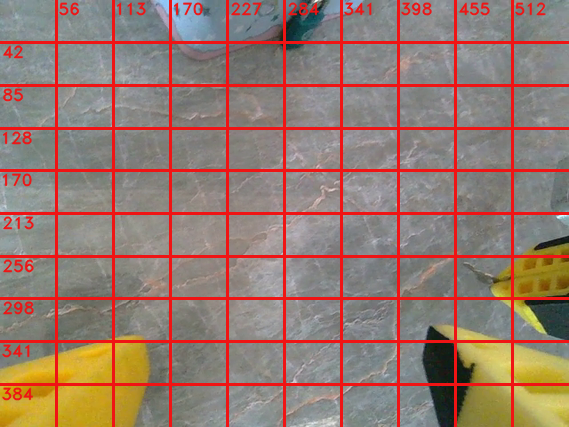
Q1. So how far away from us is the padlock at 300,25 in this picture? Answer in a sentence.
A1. From the viewpoint of this photo, the padlock at 300,25 is 23.1 centimetres away.

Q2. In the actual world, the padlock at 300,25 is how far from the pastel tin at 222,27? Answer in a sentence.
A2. A string stretched from the padlock at 300,25 to the pastel tin at 222,27 would measure 6.1 centimetres.

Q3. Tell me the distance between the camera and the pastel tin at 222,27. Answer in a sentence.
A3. From the lens, the pastel tin at 222,27 is about 19.6 centimetres away.

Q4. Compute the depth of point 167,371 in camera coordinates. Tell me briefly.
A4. Point 167,371 appears at a camera distance of 17.7 centimetres.

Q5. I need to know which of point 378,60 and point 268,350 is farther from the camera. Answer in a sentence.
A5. Given point 378,60 and point 268,350, the farther one from the lens is point 378,60.

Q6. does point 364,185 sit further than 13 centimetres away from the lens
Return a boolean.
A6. true

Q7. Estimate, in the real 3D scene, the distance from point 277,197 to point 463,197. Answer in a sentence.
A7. Measured point to point, point 277,197 and point 463,197 are 18.0 centimetres apart.

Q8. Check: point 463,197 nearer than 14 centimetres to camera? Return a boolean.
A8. false

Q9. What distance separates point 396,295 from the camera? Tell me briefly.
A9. The range from the camera to point 396,295 is 25.0 centimetres.

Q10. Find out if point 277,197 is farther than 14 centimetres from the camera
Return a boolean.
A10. true

